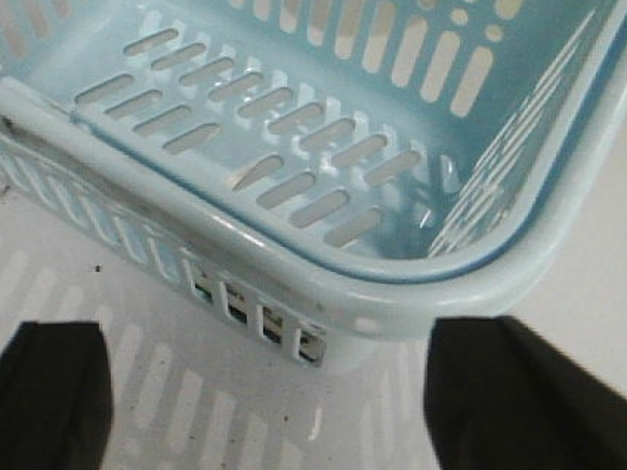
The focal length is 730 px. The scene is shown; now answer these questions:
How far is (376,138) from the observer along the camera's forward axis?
1.431 ft

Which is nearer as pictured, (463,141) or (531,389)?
(531,389)

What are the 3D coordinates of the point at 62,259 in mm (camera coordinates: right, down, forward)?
(-136, 14, 388)

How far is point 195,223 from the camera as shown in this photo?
0.204m

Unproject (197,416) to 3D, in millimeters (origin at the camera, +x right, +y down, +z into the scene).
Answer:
(-57, 88, 361)

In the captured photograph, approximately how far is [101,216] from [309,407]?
0.139 metres

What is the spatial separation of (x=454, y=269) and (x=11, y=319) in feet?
0.856

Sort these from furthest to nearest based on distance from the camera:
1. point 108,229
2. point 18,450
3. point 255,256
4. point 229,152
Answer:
point 229,152, point 108,229, point 255,256, point 18,450

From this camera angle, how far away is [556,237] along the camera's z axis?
8.21 inches

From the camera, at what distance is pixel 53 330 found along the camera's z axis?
4.18 inches

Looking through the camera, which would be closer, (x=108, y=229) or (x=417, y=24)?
(x=108, y=229)

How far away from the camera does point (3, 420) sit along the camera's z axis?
0.087 meters

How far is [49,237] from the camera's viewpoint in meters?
0.393

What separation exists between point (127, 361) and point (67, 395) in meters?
0.287

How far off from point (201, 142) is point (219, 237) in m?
0.230

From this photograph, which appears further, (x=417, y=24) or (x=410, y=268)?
(x=417, y=24)

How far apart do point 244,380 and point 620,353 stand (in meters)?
0.194

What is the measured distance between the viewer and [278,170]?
418mm

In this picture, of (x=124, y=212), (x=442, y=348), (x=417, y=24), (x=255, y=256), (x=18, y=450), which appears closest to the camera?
(x=18, y=450)

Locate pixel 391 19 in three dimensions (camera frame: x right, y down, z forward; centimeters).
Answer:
(4.2, -11.7, 39.2)

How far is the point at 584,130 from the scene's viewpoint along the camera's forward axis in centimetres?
22.7

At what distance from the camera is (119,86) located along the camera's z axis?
435 millimetres

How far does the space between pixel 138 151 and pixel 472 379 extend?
0.453ft
